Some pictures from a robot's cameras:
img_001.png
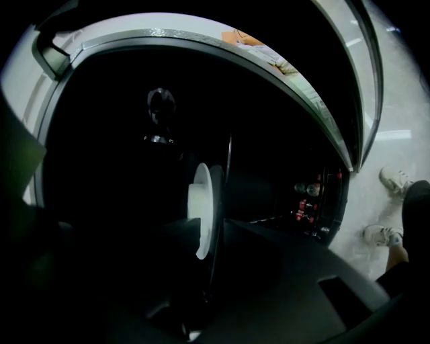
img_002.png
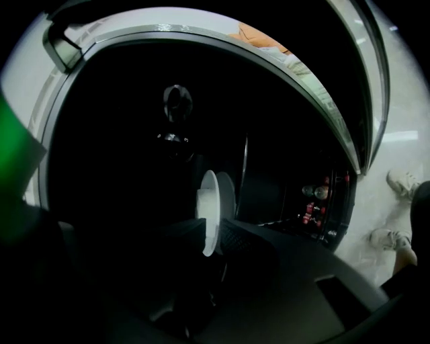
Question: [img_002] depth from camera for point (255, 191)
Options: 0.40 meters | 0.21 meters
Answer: 0.40 meters

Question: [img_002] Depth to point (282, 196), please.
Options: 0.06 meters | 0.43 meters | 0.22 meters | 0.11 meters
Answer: 0.43 meters

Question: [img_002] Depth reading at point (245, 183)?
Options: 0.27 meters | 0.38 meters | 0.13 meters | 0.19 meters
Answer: 0.38 meters

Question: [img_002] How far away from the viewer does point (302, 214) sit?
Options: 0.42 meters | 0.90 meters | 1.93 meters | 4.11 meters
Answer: 0.42 meters

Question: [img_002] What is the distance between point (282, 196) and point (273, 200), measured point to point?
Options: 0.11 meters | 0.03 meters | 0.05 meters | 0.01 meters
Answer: 0.05 meters

